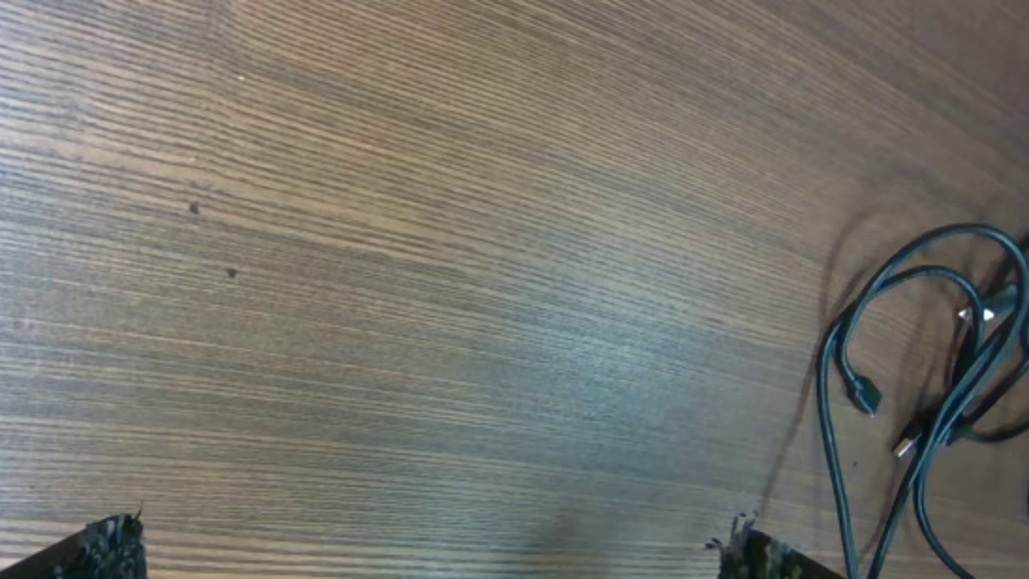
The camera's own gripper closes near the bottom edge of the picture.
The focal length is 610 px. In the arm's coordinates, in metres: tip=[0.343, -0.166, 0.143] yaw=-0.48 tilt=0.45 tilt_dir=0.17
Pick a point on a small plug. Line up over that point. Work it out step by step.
Small plug: at (864, 395)
Spot straight below the gripper: (296, 355)
Error right in the image ≈ 0.329 m
Error up in the image ≈ -0.047 m
Image right, in the arm's axes = (cos(yaw), sin(yaw)) = (cos(-0.48), sin(-0.48)) = (0.887, -0.462)
Image up, in the arm's axes = (-sin(yaw), cos(yaw)) = (0.462, 0.887)
Move = error right × image right + error up × image up = 0.329 × (0.887, -0.462) + (-0.047) × (0.462, 0.887) = (0.270, -0.194) m
New position = tip + move = (0.343, -0.166) + (0.270, -0.194) = (0.613, -0.360) m
Length of the move = √(0.270² + (-0.194)²) = 0.332 m
Lined up already (within 0.02 m)? 0.332 ≥ 0.02, so no
